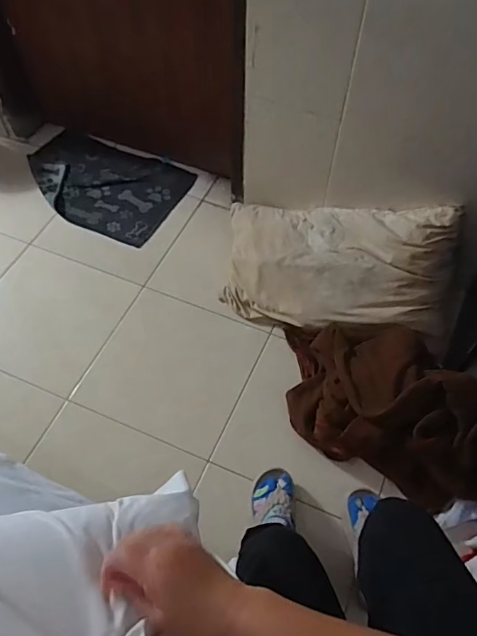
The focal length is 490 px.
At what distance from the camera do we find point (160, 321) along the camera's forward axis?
136.7 cm

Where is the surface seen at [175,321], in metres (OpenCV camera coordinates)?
(-0.175, 0.017, 1.364)

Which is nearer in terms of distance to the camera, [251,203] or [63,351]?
[63,351]

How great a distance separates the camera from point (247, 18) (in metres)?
1.120

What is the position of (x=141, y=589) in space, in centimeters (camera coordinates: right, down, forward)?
(-7.7, 21.7, 36.8)

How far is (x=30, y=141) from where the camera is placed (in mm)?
1757

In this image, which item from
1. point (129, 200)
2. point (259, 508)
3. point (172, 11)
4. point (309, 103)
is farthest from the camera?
point (129, 200)

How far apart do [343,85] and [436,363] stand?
2.306 ft

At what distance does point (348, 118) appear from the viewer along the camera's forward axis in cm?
117.2

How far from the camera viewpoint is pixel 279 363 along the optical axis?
1.257 meters

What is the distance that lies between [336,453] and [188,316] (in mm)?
558

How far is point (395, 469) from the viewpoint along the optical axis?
106.8 cm

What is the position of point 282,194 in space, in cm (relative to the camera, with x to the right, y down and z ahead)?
(12.5, -33.8, 140.1)

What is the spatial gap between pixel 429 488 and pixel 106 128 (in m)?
1.490

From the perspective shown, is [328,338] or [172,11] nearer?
[328,338]

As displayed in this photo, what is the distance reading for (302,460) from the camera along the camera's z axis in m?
1.168

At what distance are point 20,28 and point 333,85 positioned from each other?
995 millimetres

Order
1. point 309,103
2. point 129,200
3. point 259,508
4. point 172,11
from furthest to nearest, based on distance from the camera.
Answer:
point 129,200 > point 172,11 > point 309,103 > point 259,508

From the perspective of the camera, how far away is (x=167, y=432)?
3.995 feet

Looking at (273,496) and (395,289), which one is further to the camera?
(395,289)

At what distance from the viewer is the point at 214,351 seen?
130.9cm

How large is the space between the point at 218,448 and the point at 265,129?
2.685 ft

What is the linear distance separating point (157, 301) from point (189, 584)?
1.079 meters
